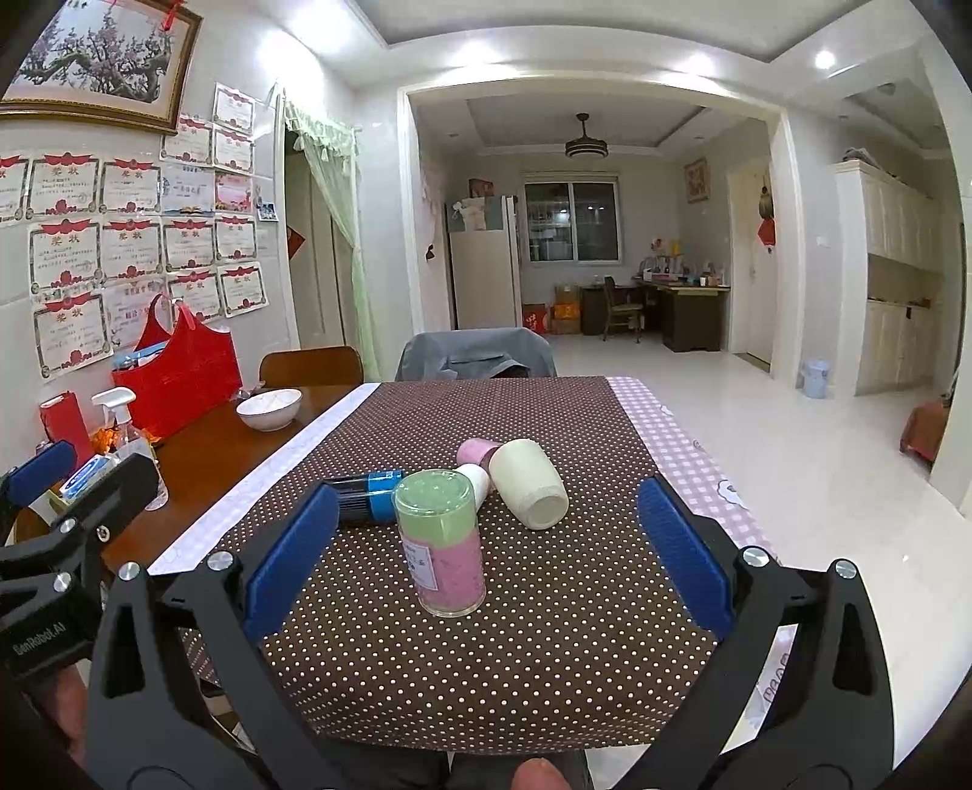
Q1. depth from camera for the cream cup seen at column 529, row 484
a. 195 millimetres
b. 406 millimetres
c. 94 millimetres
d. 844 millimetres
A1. b.

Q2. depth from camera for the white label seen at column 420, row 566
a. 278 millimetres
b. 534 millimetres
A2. a.

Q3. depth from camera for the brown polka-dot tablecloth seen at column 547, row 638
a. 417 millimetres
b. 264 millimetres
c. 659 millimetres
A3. b.

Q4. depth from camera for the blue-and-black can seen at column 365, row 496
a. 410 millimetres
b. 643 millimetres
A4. a.

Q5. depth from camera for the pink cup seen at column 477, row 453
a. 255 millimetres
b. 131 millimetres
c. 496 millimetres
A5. c.

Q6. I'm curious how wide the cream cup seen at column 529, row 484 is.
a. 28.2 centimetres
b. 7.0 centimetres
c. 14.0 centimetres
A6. b.

